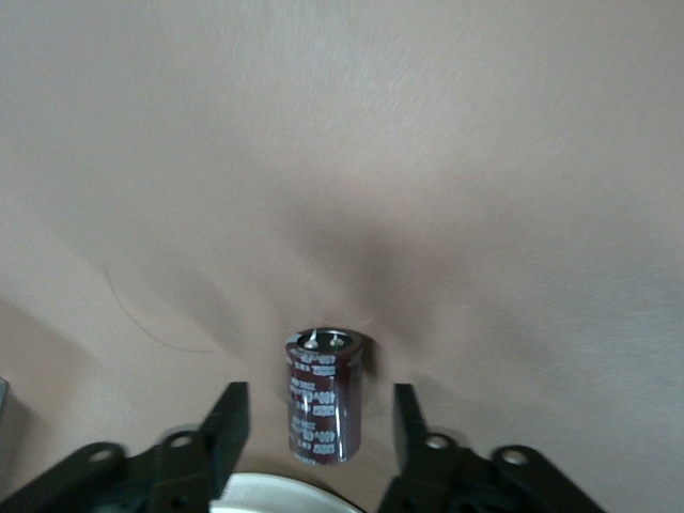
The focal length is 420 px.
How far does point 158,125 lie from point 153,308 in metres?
0.083

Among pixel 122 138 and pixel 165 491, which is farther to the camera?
pixel 122 138

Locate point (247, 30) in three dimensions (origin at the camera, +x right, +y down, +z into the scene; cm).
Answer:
(-3.7, -8.8, 15.7)

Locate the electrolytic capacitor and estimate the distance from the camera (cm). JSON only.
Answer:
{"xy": [323, 397], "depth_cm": 15.2}

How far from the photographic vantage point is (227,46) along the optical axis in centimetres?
16.0

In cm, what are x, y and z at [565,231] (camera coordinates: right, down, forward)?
(8.0, -1.1, 14.9)

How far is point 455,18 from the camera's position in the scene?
0.465ft

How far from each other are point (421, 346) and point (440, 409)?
2.9cm

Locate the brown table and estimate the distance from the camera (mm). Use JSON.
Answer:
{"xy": [449, 161], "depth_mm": 152}

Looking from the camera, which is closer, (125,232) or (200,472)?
(200,472)

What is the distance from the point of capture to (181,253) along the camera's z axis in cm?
18.4

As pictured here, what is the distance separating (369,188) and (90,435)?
0.199 metres

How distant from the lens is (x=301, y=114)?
16.0cm

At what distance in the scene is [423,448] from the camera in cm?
11.2

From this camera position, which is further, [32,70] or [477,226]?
[32,70]

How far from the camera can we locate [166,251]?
0.186m

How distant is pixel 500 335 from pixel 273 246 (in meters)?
0.099

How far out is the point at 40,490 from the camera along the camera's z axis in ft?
0.306

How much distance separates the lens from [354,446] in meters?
0.162
